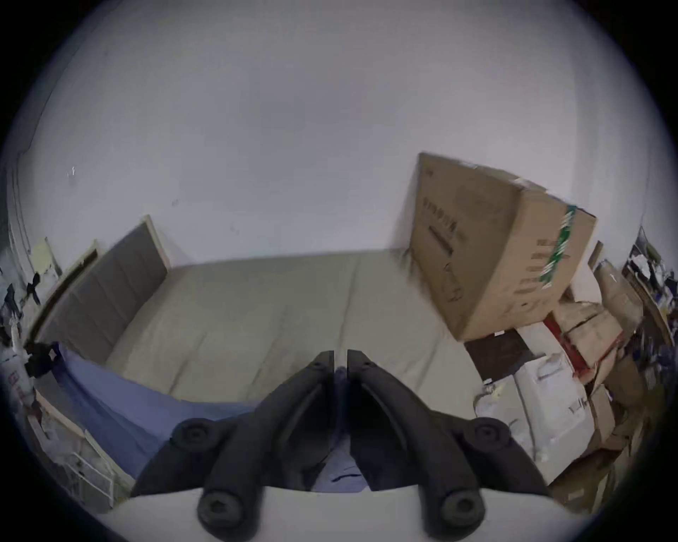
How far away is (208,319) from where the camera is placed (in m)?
0.690

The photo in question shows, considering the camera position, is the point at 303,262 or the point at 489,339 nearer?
the point at 489,339

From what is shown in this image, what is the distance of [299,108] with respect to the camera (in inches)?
25.38

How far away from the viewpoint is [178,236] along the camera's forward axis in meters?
0.941

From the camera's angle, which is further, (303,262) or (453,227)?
(303,262)

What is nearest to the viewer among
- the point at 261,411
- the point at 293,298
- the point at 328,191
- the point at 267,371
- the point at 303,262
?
the point at 261,411

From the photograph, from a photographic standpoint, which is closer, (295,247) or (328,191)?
(328,191)

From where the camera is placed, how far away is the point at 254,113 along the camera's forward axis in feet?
2.083

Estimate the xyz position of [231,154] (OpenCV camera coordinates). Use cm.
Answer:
(-49.0, -53.5, 73.3)

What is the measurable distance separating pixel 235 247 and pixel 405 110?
42.97 inches

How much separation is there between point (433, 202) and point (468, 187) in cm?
23.3

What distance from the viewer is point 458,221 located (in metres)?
0.538

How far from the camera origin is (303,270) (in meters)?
0.951

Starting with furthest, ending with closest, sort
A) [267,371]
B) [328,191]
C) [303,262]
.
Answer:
1. [303,262]
2. [328,191]
3. [267,371]

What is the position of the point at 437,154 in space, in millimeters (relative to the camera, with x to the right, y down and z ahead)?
(465, -551, 767)

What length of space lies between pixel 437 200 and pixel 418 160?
0.283m

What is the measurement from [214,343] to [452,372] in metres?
0.798

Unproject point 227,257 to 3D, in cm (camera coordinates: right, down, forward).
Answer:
(-64.6, -7.9, 104.6)

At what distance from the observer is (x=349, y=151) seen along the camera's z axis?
0.771 metres

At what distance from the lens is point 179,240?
95.5 cm

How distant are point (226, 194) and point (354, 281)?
0.754 meters

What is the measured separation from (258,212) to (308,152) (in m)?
0.376

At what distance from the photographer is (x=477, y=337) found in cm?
57.7
